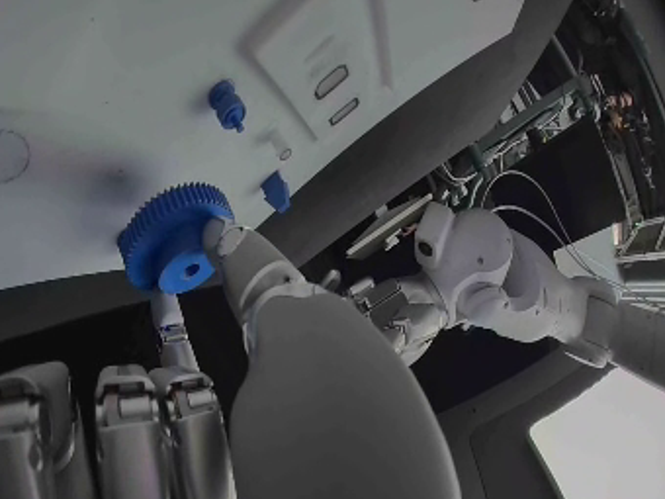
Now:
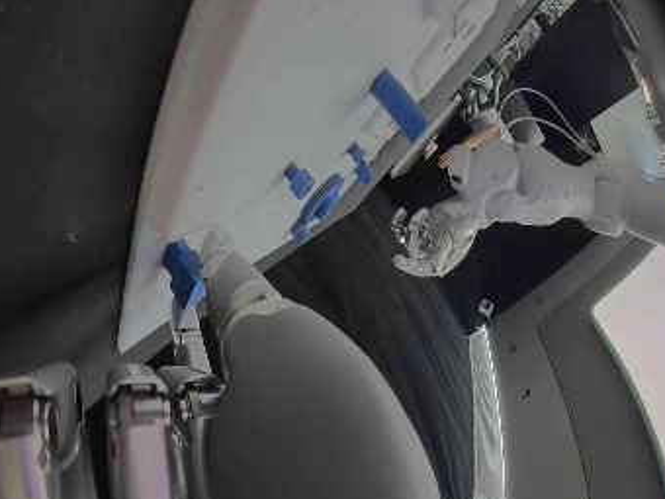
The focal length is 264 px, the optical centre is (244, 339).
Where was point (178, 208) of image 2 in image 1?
moved
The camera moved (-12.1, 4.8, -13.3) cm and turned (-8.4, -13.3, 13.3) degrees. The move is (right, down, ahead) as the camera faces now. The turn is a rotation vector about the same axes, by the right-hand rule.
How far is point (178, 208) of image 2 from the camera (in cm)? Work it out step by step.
In image 1: it moved, so can't triangulate
Depth by eye ≈ 9.1 cm
